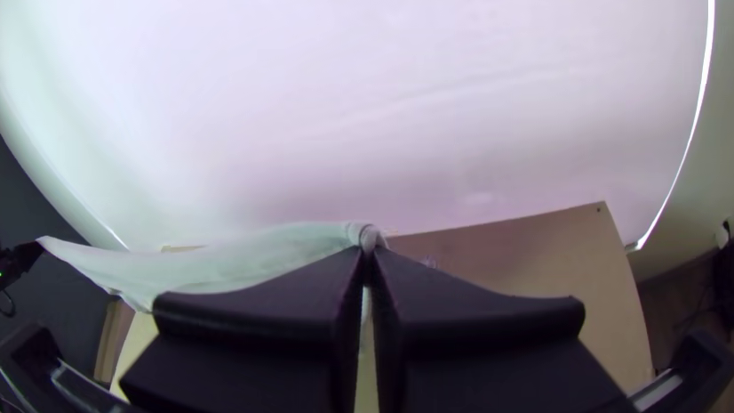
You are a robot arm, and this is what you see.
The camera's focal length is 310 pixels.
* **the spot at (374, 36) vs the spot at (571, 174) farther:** spot at (571, 174)
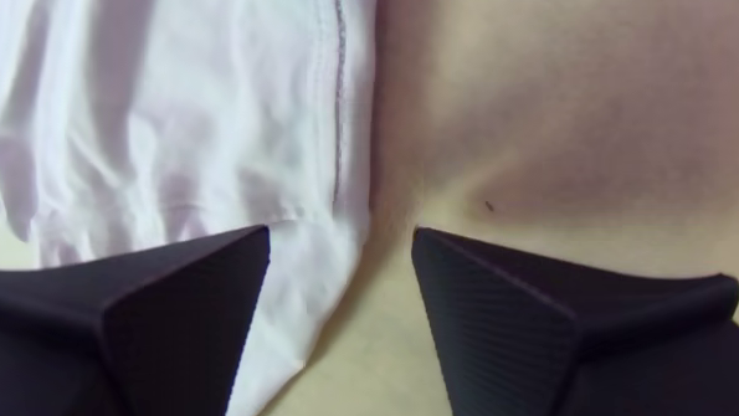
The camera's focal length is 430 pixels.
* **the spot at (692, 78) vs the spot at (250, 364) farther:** spot at (250, 364)
